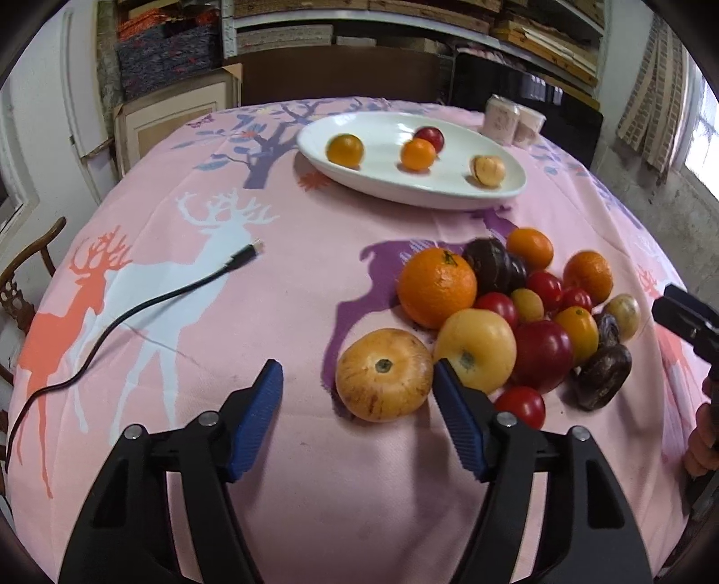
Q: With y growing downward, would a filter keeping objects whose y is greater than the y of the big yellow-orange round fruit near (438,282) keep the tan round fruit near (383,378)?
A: yes
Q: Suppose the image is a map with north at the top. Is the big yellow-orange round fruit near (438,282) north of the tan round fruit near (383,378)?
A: yes
